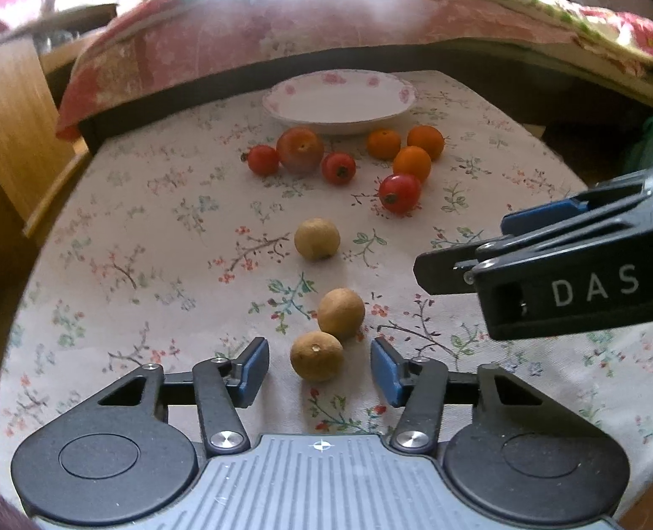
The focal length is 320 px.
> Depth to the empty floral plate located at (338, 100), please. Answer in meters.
0.366 m.
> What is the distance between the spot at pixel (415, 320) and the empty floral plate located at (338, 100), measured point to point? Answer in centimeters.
31.1 cm.
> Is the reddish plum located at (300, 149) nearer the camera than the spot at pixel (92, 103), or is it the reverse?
The reddish plum located at (300, 149).
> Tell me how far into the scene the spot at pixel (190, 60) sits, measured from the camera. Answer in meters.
0.365 m.
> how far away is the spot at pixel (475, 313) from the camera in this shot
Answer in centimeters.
17.7 cm.
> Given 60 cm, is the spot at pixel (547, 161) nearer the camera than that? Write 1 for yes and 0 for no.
1
